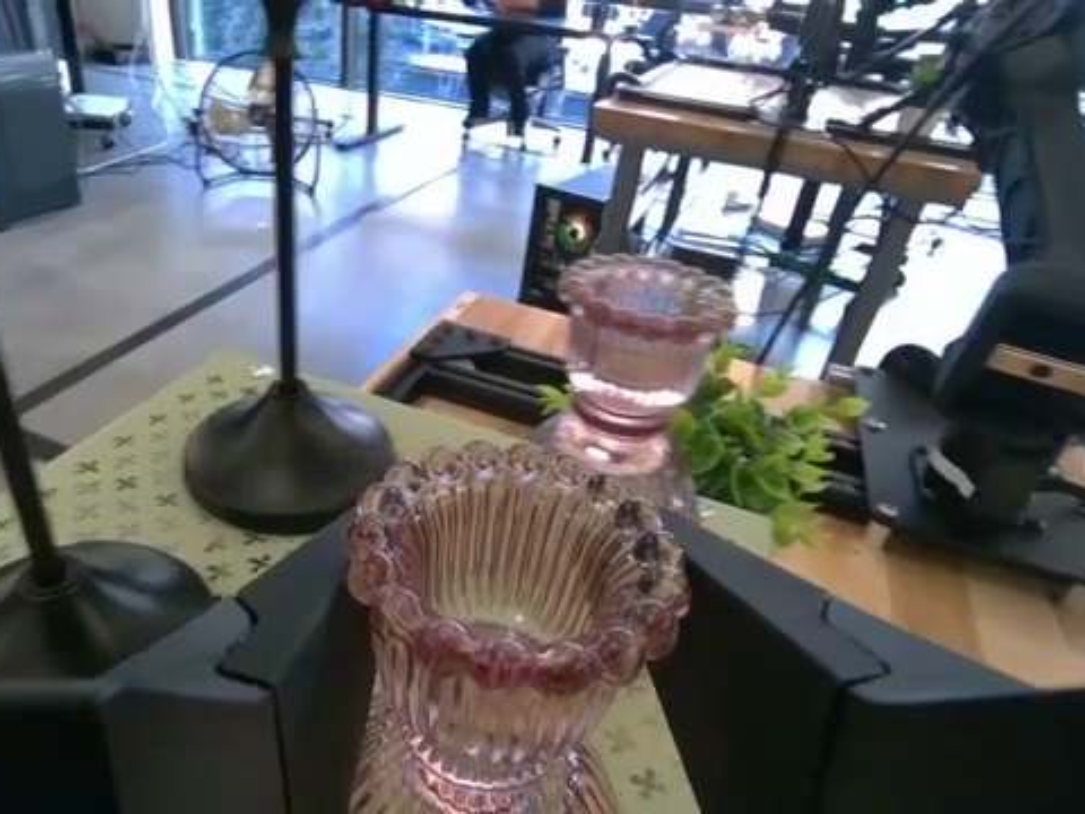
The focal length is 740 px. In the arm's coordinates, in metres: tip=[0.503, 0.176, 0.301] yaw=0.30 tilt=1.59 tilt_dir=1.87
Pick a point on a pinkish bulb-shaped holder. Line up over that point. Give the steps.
Pinkish bulb-shaped holder: pixel (516, 568)
Where the gripper would land: (511, 541)
Gap right in the image ≈ 0.000 m
Gap up in the image ≈ -0.005 m
Image right, in the arm's axes = (cos(yaw), sin(yaw)) = (cos(0.30), sin(0.30)) = (0.955, 0.296)
Image up, in the arm's axes = (-sin(yaw), cos(yaw)) = (-0.296, 0.955)
Move = gap right × image right + gap up × image up = 0.000 × (0.955, 0.296) + (-0.005) × (-0.296, 0.955) = (0.001, -0.005) m
New position = tip + move = (0.503, 0.176) + (0.001, -0.005) = (0.504, 0.171) m
Length of the move = √(0.001² + (-0.005)²) = 0.005 m
Lined up already (within 0.02 m)? 0.005 < 0.02, so yes
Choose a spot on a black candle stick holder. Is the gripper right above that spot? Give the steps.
Black candle stick holder: pixel (80, 607)
Where the gripper would land: (511, 541)
Gap right in the image ≈ -0.090 m
Gap up in the image ≈ 0.041 m (as if seen from straight overhead; perspective puts the point's pixel below the landing spot)
Image right, in the arm's axes = (cos(yaw), sin(yaw)) = (cos(0.30), sin(0.30)) = (0.955, 0.296)
Image up, in the arm's axes = (-sin(yaw), cos(yaw)) = (-0.296, 0.955)
Move = gap right × image right + gap up × image up = -0.090 × (0.955, 0.296) + 0.041 × (-0.296, 0.955) = (-0.098, 0.013) m
New position = tip + move = (0.503, 0.176) + (-0.098, 0.013) = (0.405, 0.189) m
Length of the move = √((-0.098)² + 0.013²) = 0.099 m
Lined up (within 0.02 m)? 0.099 ≥ 0.02, so no
